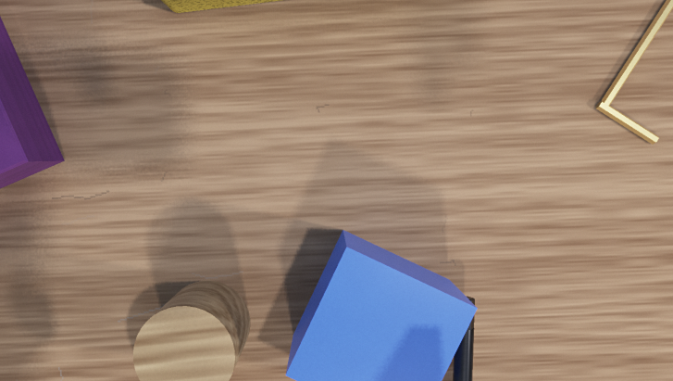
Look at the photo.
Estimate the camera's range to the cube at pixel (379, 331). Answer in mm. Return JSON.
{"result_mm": 181}

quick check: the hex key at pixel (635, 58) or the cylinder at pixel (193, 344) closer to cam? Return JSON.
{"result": "cylinder"}

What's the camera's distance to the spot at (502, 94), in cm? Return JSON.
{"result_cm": 21.9}

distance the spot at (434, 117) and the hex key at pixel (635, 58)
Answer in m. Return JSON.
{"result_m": 0.070}

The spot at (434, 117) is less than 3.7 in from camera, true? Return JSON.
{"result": false}

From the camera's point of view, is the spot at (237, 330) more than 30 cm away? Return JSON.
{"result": false}

